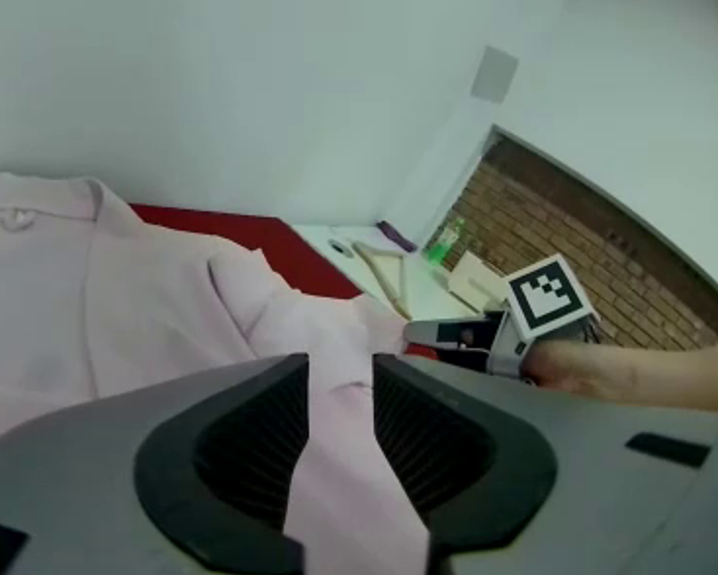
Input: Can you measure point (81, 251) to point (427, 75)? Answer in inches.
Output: 33.7
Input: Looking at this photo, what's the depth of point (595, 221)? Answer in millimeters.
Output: 1129
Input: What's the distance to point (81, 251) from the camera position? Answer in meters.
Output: 0.189
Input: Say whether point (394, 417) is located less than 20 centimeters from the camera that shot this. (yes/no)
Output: Yes
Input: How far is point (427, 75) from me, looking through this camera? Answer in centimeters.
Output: 67.2
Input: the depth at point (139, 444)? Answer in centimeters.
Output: 5.6
